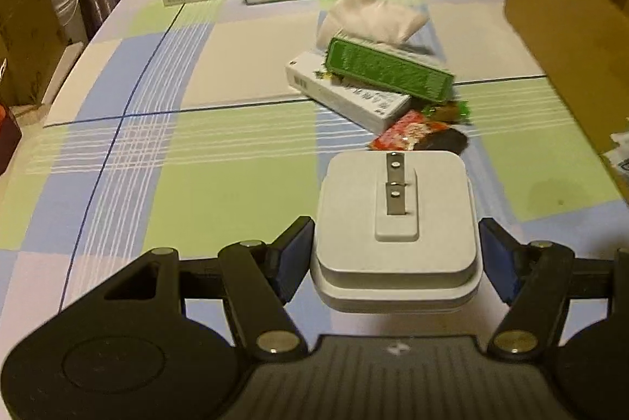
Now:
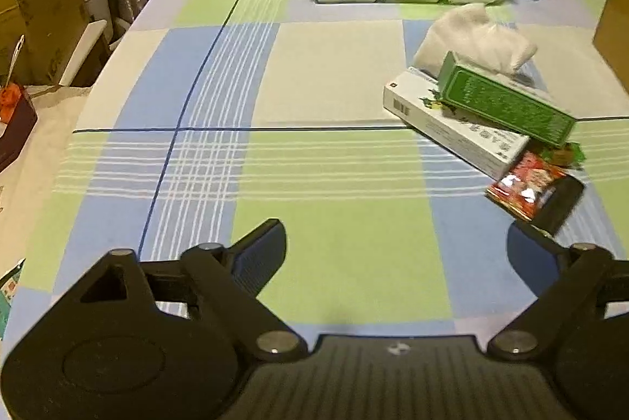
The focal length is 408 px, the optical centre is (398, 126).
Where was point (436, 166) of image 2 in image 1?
[328, 128]
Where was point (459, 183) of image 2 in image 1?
[347, 141]
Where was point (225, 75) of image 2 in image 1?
[164, 71]
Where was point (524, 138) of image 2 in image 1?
[404, 97]
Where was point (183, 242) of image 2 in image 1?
[118, 205]
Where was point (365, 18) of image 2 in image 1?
[288, 13]
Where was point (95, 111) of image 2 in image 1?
[60, 109]
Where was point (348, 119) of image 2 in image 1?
[258, 97]
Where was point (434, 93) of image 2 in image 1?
[325, 65]
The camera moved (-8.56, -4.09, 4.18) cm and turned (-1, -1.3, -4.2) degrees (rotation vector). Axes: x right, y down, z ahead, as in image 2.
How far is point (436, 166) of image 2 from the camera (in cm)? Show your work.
Same point in image 1: (328, 128)
Lens distortion: small
Without the rotation = (328, 128) rotated by (1, 1.3, 4.2) degrees = (338, 116)
Disparity in x = 338 - 436 = -98 px
Pixels from centre = 338 - 398 = -60 px
Depth = (focal length * move right - pixels from centre * move ahead) / disparity = (408 * (-8.56) - (-60) * 4.18) / (-98) = (-3492.48 - (-250.8)) / (-98) = -3241.68 / (-98) = 33.1 cm
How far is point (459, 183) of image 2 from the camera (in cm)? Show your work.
Same point in image 1: (347, 141)
Lens distortion: small
Without the rotation = (347, 141) rotated by (1, 1.3, 4.2) degrees = (356, 130)
Disparity in x = 356 - 459 = -103 px
Pixels from centre = 356 - 398 = -42 px
Depth = (focal length * move right - pixels from centre * move ahead) / disparity = (408 * (-8.56) - (-42) * 4.18) / (-103) = (-3492.48 - (-175.56)) / (-103) = -3316.92 / (-103) = 32.2 cm
